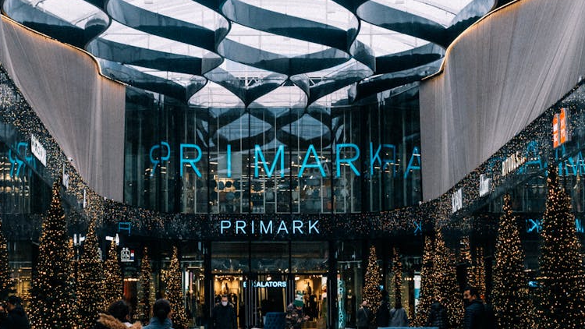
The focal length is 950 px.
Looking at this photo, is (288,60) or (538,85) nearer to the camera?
(538,85)

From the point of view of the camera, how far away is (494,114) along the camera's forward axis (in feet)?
75.4

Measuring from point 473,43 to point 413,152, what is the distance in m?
11.4

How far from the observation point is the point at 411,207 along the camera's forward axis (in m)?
35.3

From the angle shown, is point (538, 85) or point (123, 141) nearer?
point (538, 85)

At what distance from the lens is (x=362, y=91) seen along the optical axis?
35.5 m

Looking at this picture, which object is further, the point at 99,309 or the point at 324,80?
the point at 324,80

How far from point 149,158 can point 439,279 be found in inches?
628

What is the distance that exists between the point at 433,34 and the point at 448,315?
757 cm

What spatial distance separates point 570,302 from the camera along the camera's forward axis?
15.4 meters

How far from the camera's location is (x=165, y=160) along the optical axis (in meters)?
37.9

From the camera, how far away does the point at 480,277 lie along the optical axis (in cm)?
2277

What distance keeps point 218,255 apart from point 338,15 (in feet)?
52.1

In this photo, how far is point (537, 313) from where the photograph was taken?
614 inches

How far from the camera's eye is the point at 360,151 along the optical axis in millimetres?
39104

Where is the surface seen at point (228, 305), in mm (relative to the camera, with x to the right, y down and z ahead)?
(-1481, 3242, 21673)

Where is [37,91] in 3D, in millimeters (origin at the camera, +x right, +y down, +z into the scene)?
(-6069, -1742, 22410)

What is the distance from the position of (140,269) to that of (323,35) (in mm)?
15077

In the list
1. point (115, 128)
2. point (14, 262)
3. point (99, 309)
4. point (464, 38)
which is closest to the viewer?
point (14, 262)

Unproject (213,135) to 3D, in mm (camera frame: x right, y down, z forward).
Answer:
(-3277, -1209, 39164)

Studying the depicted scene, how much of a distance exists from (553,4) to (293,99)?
1969 cm

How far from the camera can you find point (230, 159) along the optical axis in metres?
39.2

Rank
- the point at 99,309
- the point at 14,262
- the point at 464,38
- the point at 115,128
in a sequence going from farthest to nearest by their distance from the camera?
the point at 115,128 > the point at 464,38 > the point at 99,309 > the point at 14,262
